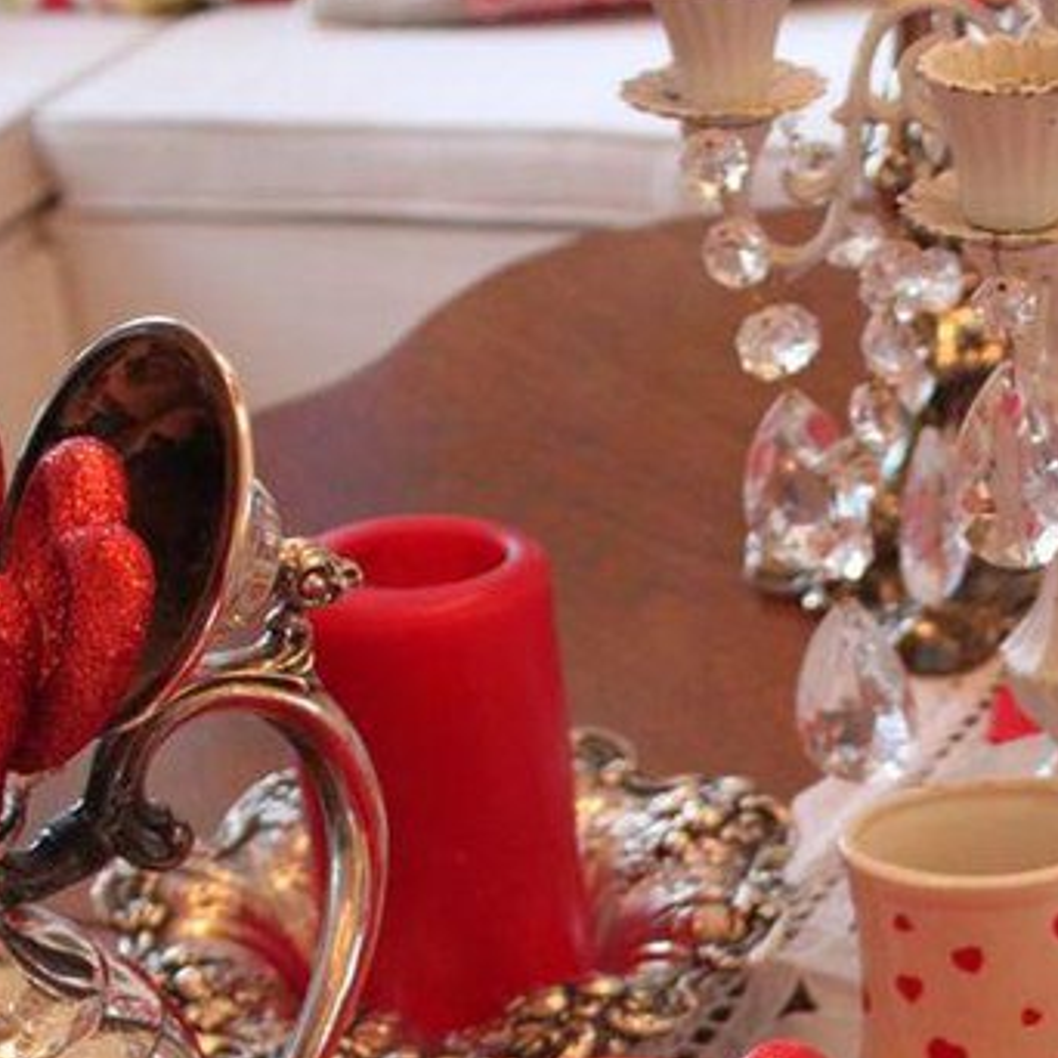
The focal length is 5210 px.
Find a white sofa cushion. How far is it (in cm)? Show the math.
Pixel: (382, 119)
Opposite edges: (41, 131), (849, 51)
Size in pixels = sqrt((849 - 41)**2 + (131 - 51)**2) = 812 px
Physical size ~ 47.9 cm
Depth = focal length * physical size / size in pixels = 5210 * 47.9 / 812 = 307.3 cm
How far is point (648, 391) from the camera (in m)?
1.86
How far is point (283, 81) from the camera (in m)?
3.11
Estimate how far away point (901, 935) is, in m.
1.33
